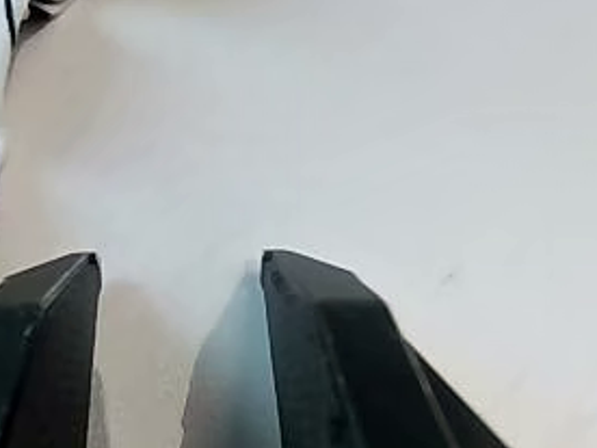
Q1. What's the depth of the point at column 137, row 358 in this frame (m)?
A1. 0.102 m from the camera.

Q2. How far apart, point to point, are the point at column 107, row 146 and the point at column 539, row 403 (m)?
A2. About 0.085 m apart.

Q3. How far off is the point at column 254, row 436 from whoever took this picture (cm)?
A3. Looks like 10.1 cm.

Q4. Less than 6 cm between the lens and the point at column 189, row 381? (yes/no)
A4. no

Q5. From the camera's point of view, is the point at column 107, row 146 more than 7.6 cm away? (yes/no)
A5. yes

